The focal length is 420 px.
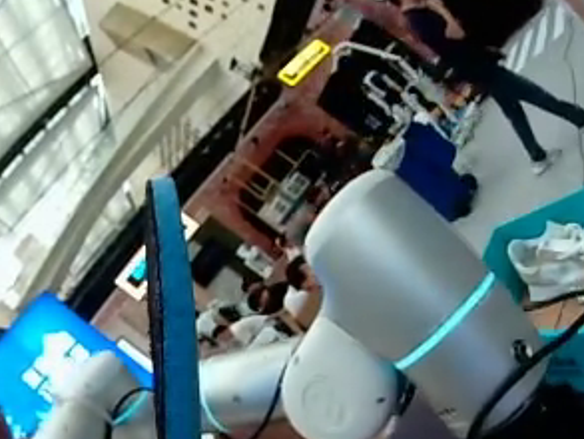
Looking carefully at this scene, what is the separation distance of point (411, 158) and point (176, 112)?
168.37 inches

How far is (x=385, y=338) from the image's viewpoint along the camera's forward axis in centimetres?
26.9

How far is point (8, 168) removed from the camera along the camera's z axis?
197.04 inches

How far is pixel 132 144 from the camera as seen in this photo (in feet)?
20.53

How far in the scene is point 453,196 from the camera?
3.56 m

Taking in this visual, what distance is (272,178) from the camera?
7.10m

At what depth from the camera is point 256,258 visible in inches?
272.41

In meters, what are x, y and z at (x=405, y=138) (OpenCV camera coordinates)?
(1.007, -0.732, 3.571)

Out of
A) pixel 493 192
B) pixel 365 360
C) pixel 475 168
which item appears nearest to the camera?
pixel 365 360

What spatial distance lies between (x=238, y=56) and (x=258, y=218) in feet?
9.27

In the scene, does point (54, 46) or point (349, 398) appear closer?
point (349, 398)

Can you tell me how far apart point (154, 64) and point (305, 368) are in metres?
6.68

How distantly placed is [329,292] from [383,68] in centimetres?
553.6

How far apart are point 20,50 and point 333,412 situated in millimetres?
6012

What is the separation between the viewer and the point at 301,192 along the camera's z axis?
587.2cm

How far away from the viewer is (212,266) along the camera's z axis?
698.4 centimetres

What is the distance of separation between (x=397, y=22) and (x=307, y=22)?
59.29 inches

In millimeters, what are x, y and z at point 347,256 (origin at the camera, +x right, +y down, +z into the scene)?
(37, 23, 274)

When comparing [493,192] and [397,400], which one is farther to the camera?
[493,192]

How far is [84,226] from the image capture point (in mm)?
5975

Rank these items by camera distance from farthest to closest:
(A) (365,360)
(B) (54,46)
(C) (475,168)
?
(B) (54,46) → (C) (475,168) → (A) (365,360)

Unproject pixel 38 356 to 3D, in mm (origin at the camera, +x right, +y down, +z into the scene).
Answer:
(-876, 452, 1212)

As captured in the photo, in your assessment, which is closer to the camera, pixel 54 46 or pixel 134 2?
pixel 54 46
